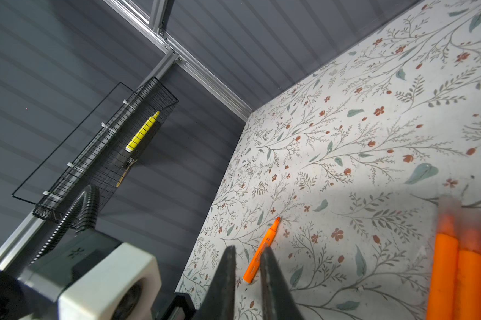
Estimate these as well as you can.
Relative to where the gripper currently aims, the orange pen seen at [439, 312] lies 6.0 in to the right and 3.4 in down.
The orange pen seen at [439, 312] lies at roughly 5.8 in from the camera.
To be in line with the translucent pen cap seen at [467, 244], the fingertips should slide 7.3 in to the right.
The remaining forward travel before the fingers are even with the translucent pen cap seen at [467, 244] is 1.7 in.
